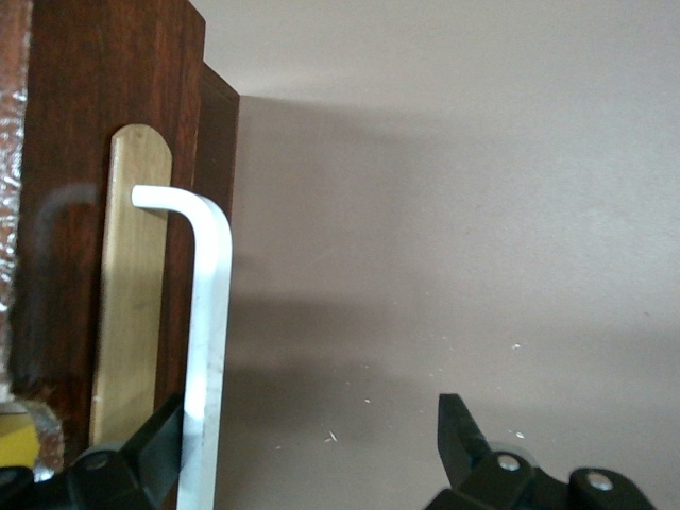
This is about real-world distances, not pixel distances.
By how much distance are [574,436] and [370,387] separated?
0.13m

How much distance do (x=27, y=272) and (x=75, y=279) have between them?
15 mm

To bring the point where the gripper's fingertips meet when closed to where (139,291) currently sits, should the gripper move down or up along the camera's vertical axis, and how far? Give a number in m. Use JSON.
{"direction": "up", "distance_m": 0.051}

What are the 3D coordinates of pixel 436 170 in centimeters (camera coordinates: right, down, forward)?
(6.0, -5.8, 26.8)

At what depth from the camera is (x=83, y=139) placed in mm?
125

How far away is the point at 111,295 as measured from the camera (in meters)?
0.14

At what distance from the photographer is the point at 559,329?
251mm

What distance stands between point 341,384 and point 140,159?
7.66 inches

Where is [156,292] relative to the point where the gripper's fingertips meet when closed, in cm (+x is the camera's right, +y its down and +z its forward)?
(-6.0, -5.0, -0.9)

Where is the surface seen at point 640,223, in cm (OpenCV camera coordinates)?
(17.7, -2.1, 24.3)

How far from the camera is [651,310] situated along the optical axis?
0.790 ft

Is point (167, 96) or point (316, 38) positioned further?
point (316, 38)

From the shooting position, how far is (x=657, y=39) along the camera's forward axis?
0.793 ft

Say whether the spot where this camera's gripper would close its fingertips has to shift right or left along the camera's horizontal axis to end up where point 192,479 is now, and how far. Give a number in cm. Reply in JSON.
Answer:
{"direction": "left", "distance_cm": 3.9}

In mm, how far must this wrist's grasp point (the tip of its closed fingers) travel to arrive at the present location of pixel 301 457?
144

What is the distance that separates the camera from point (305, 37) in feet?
0.94

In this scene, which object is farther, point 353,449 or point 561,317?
point 353,449

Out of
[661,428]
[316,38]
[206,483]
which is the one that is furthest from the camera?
[316,38]

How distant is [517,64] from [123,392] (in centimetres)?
27.7

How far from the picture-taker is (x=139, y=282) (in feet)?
0.48

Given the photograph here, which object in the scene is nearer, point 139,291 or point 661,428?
point 139,291

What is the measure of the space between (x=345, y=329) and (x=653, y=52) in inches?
9.91

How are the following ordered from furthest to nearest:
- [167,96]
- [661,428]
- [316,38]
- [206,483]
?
[316,38] > [661,428] > [167,96] > [206,483]

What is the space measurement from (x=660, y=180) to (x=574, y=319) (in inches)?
3.77

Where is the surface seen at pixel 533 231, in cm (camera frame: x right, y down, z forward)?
(11.9, -1.8, 25.5)

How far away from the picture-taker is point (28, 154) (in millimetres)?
110

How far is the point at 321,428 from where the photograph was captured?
28.3 cm
